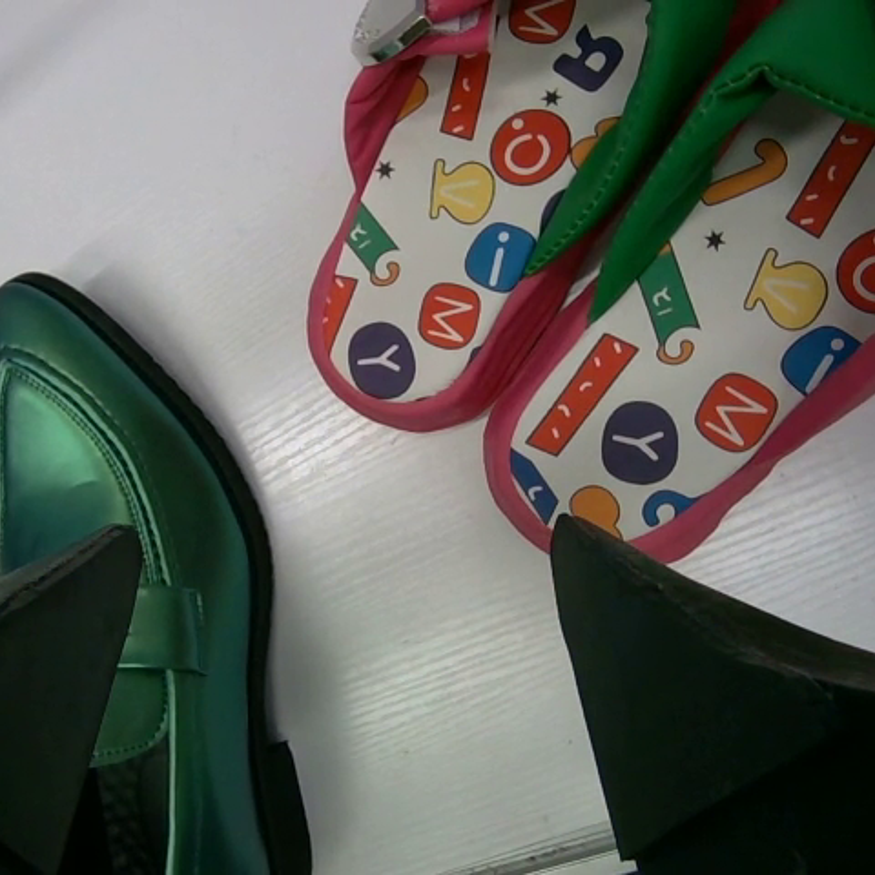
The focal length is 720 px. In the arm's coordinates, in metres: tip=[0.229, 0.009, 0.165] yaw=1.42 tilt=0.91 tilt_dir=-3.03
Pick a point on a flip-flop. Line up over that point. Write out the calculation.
Flip-flop: pixel (739, 319)
Spot straight below the gripper: (469, 487)
Gap right in the picture ≈ 0.091 m
Gap up in the picture ≈ 0.055 m
Picture right, in the arm's axes = (cos(yaw), sin(yaw)) = (cos(1.42), sin(1.42)) = (0.150, 0.989)
Picture up, in the arm's axes = (-sin(yaw), cos(yaw)) = (-0.989, 0.150)
Move = gap right × picture right + gap up × picture up = 0.091 × (0.150, 0.989) + 0.055 × (-0.989, 0.150) = (-0.041, 0.098) m
Target = tip + move = (0.229, 0.009) + (-0.041, 0.098) = (0.188, 0.107) m
Distance to move = √((-0.041)² + 0.098²) = 0.106 m
Lined up to begin with (within 0.02 m)? 0.106 ≥ 0.02, so no
